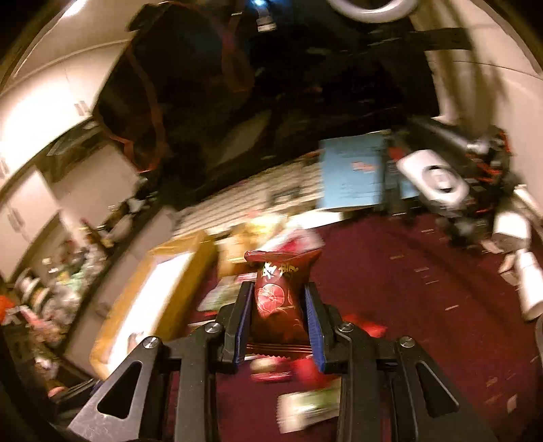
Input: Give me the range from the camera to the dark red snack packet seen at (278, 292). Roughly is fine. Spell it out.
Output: Ten centimetres.
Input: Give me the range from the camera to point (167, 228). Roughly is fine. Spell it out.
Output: One hundred twenty-one centimetres.
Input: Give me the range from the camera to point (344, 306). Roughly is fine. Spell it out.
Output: Seventeen centimetres.
